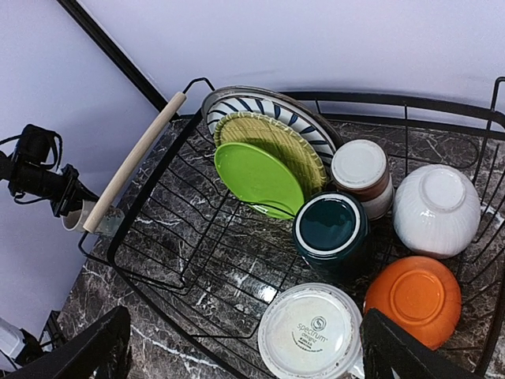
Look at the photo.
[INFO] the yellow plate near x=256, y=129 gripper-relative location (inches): 0.5 to the right, then 0.3 up, then 11.2 forward
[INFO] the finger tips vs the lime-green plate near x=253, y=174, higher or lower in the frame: lower
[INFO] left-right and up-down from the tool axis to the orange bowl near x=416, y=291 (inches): 6.4 to the right, then 3.6 down
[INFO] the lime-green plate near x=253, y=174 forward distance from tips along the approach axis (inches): 12.0
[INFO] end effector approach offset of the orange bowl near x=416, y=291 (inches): 3.4
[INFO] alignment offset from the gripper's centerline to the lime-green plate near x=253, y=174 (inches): 0.4 to the right, then 2.4 down
